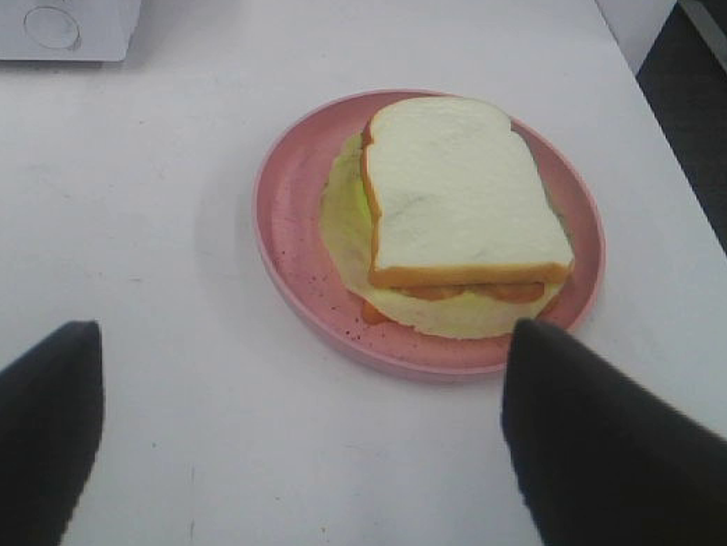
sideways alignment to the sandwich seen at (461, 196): 0.093 m to the right
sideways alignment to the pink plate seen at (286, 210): 0.006 m to the left
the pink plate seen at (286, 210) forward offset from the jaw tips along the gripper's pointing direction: 0.307 m
